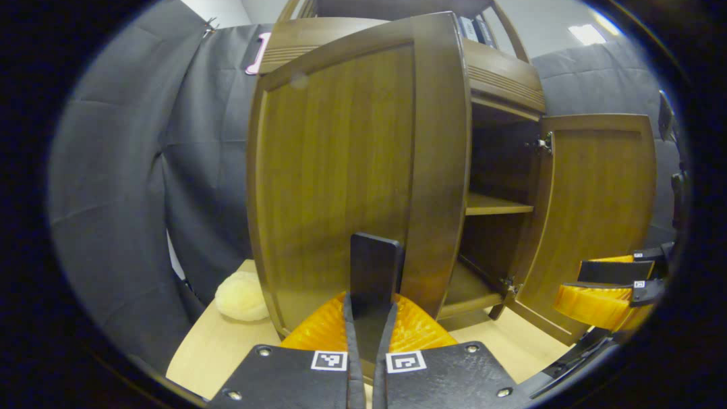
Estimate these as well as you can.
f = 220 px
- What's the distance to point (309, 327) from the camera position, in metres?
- 0.083 m
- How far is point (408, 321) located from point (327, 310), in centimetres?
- 4.2 cm
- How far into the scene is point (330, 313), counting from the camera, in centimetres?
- 9.8 cm
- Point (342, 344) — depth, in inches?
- 2.8 in
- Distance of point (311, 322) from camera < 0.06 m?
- no
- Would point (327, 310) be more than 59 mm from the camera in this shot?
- yes
